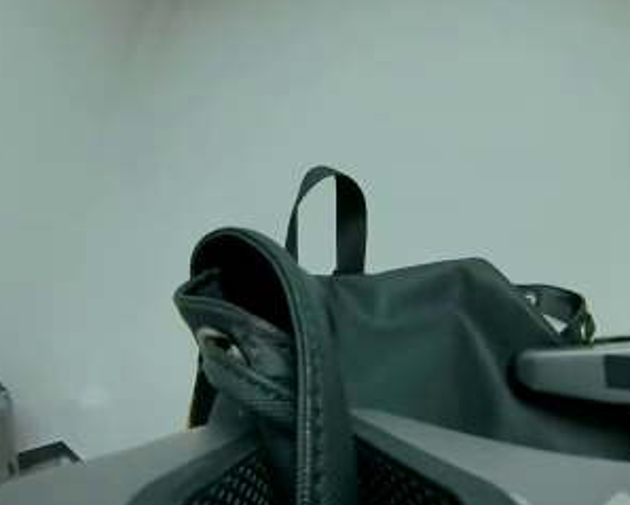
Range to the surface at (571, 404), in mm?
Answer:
Estimated at 139 millimeters.
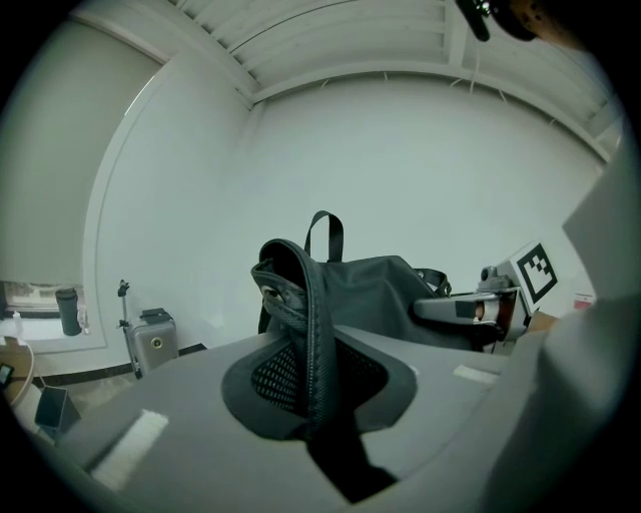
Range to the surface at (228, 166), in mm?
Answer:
Estimated at 1243 millimeters.
